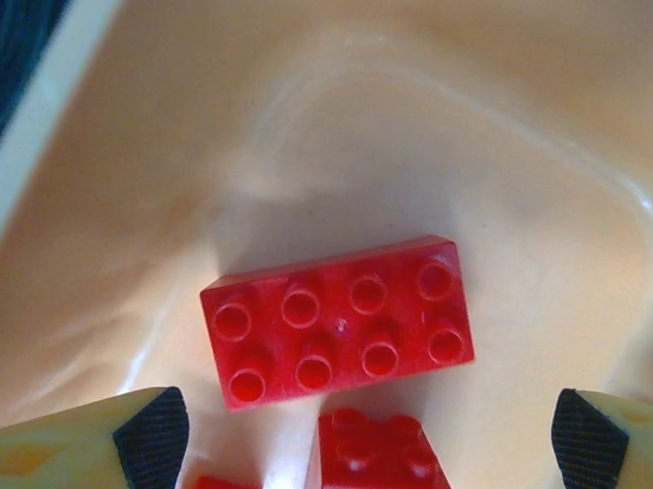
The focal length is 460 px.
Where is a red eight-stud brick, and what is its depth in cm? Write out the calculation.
Position in the image: (338, 322)
Edge pixels: (212, 347), (465, 298)
Size in pixels = √((465 - 212)² + (347 - 298)²) = 258 px
True size ≈ 6.1 cm
Depth = focal length × true size / size in pixels = 460 × 6.1 / 258 = 10.9 cm
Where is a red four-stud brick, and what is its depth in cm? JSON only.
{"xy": [376, 473], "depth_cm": 10.7}
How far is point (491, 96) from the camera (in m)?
0.12
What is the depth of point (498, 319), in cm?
13.6
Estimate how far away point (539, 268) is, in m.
0.14
